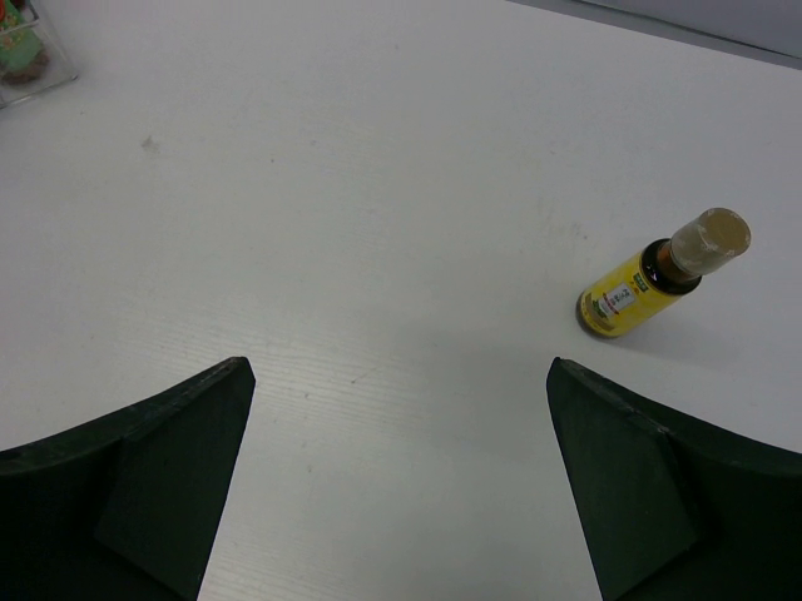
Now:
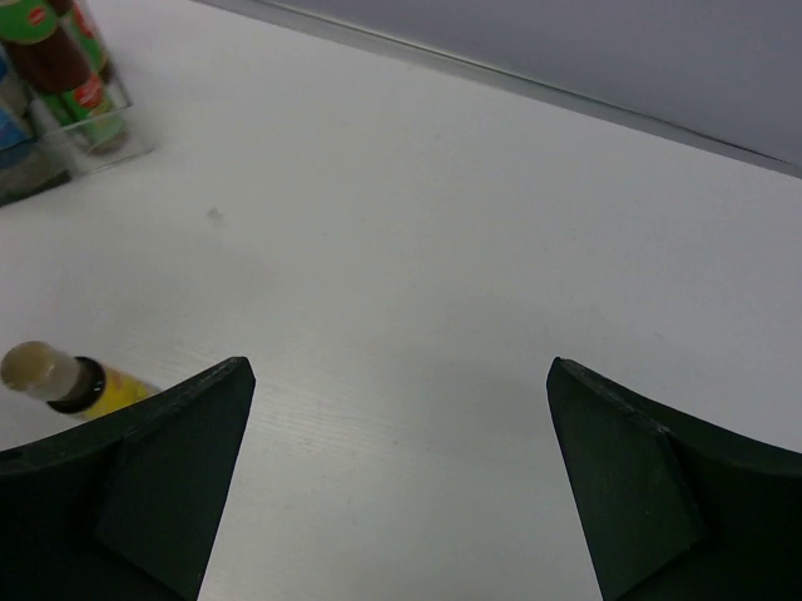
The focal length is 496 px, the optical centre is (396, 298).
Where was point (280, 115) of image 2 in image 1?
[221, 32]
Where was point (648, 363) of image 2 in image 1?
hidden
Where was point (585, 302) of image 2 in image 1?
[567, 221]
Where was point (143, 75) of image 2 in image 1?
out of view
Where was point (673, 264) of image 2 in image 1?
[668, 176]
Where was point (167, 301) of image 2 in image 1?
[99, 240]
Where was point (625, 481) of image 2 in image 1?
on the gripper
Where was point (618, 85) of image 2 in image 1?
out of view
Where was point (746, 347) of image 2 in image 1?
[751, 264]
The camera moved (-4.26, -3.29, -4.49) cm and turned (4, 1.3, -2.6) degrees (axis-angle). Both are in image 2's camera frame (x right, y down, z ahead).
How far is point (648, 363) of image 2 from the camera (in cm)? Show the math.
In image 1: hidden, so can't triangulate
Depth ~ 44.7 cm
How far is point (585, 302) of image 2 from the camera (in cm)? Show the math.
In image 1: (567, 221)
Lens distortion: small
Without the rotation = (567, 221) rotated by (-4, -1.3, 2.6) degrees = (556, 264)
Shift in y = 264 - 302 = -38 px
Pixels from centre = 264 - 298 = -34 px
Depth = (focal length * move down - pixels from centre * move ahead) / shift = (496 * (-3.29) - (-34) * (-4.49)) / (-38) = (-1631.84 - 152.66) / (-38) = -1784.5 / (-38) = 47.0 cm
